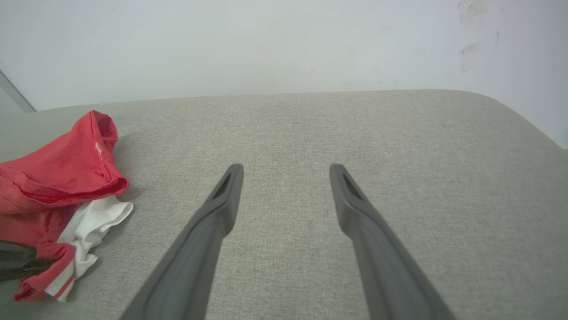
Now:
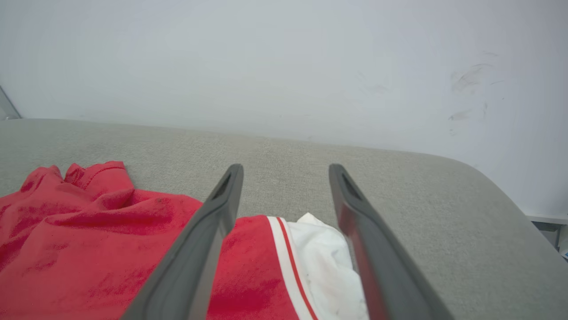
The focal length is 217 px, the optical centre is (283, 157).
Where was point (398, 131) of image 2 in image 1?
[407, 74]
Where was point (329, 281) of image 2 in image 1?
hidden
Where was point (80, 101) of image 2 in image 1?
[91, 90]
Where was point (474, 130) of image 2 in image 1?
[487, 64]
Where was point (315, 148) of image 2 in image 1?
[325, 95]
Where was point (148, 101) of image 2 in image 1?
[155, 79]
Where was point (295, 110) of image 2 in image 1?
[300, 67]
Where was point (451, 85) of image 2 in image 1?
[458, 16]
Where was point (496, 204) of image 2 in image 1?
[512, 123]
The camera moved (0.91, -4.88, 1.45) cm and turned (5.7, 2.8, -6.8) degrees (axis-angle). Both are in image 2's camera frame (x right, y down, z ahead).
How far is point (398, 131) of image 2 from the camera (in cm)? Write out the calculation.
Same point in image 1: (407, 74)
Lens distortion: small
Without the rotation = (407, 74) rotated by (-5.7, -2.8, 6.8) degrees = (397, 113)
Shift in y = 113 - 131 = -18 px
Pixels from centre = 113 - 157 = -44 px
Depth = (focal length × move down - pixels from centre × move ahead) / shift = (217 × (-4.88) - (-44) × 1.45) / (-18) = (-1058.96 - (-63.8)) / (-18) = -995.16 / (-18) = 55.3 cm
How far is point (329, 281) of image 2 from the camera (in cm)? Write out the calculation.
Same point in image 1: hidden, so can't triangulate
Depth ≈ 19.1 cm
